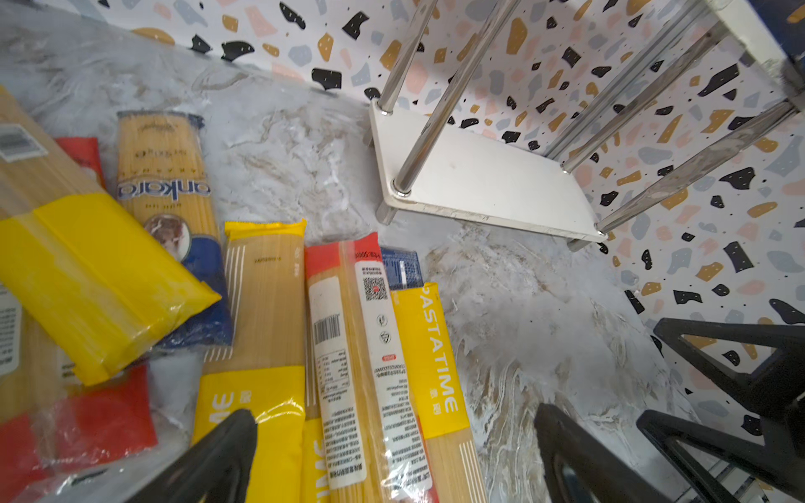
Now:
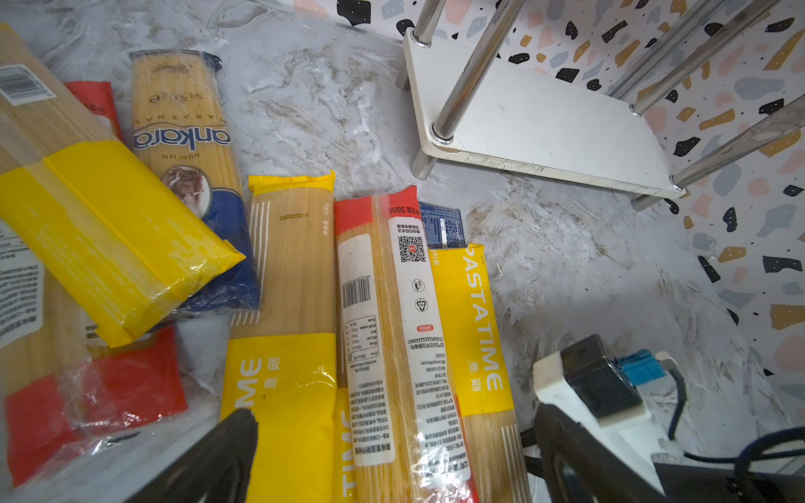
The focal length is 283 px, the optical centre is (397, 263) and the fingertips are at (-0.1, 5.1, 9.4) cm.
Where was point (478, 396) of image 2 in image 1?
[439, 419]
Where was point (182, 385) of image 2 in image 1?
[152, 421]
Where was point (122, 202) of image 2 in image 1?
[107, 249]
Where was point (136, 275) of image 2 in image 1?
[118, 316]
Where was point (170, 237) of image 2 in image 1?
[152, 280]
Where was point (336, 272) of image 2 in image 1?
[307, 310]
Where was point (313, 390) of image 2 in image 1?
[282, 420]
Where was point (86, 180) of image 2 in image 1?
[74, 230]
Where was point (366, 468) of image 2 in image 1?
[341, 489]
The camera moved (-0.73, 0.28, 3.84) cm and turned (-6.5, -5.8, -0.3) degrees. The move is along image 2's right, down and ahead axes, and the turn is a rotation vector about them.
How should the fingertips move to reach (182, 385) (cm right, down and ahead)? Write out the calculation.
In image 1: (152, 421)
Lens distortion: small
With the camera's turn undone = (152, 421) rotated by (6.5, 5.8, 0.3) degrees = (208, 370)
Shift in x = 208 - 182 = 26 px
Pixels from centre = 208 - 397 = -189 px
Depth = (focal length · move right - pixels from centre · move ahead) / shift = (283 · (-0.73) - (-189) · 3.84) / 26 = (-206.59 - (-725.76)) / 26 = 519.17 / 26 = 20.0 cm
Right of the camera ≈ -15.2 cm
Down from the camera ≈ 8.0 cm
From the fingertips = (right, down, depth) - fingertips = (-15.2, 8.0, 20.0) - (-0.1, 5.1, 9.4) = (-15.1, 2.9, 10.6) cm
Would the fingertips close on that exact spot? no
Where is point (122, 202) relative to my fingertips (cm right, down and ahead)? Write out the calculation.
In image 1: (107, 249)
Lens distortion: small
With the camera's turn undone = (107, 249) rotated by (6.5, 5.8, 0.3) degrees = (158, 218)
Shift in x = 158 - 122 = 36 px
Pixels from centre = 158 - 397 = -239 px
Depth = (focal length · move right - pixels from centre · move ahead) / shift = (283 · (-0.73) - (-239) · 3.84) / 36 = (-206.59 - (-917.76)) / 36 = 711.17 / 36 = 19.8 cm
Right of the camera ≈ -19.3 cm
Down from the camera ≈ -4.1 cm
From the fingertips = (right, down, depth) - fingertips = (-19.3, -4.1, 19.8) - (-0.1, 5.1, 9.4) = (-19.2, -9.2, 10.4) cm
Would the fingertips close on that exact spot? no
